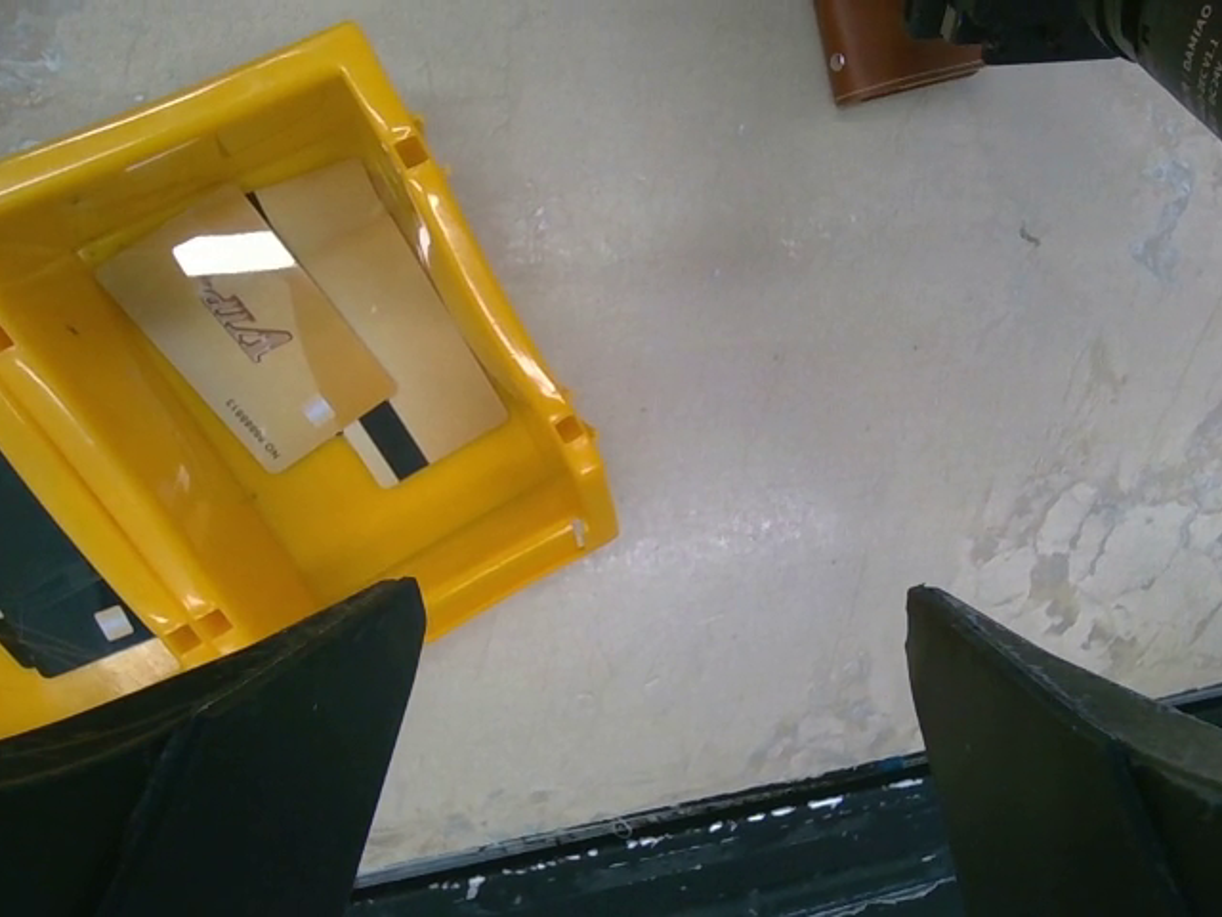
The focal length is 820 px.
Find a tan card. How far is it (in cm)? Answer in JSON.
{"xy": [210, 285], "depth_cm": 27.2}
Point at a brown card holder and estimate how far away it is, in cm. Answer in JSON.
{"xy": [879, 65], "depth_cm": 32.3}
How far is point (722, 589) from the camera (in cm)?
36.5
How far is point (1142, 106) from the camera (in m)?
0.39
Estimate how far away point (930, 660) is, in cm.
13.1
